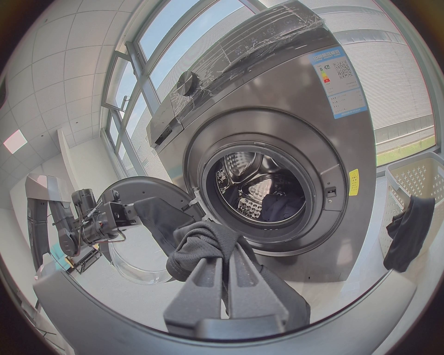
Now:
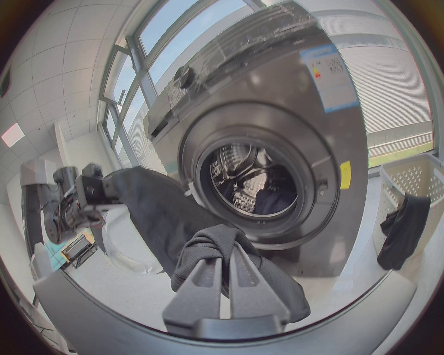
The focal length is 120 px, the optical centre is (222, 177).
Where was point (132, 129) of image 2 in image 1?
[135, 134]
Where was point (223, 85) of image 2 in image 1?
[228, 92]
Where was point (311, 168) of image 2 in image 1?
[320, 175]
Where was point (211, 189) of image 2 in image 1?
[217, 196]
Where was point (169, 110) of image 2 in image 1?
[173, 118]
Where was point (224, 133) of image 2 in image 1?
[231, 141]
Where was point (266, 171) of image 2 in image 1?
[271, 176]
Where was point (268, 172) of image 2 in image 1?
[274, 177]
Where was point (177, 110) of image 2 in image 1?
[181, 118]
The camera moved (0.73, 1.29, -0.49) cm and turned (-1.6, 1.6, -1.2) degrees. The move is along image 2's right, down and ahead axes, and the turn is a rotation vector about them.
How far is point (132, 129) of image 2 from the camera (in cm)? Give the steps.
Same point in image 1: (135, 134)
Lens distortion: too large to triangulate
Depth by eye ≈ 186.7 cm
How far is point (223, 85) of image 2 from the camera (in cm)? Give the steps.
Same point in image 1: (228, 92)
Lens distortion: too large to triangulate
Depth by eye ≈ 20.0 cm
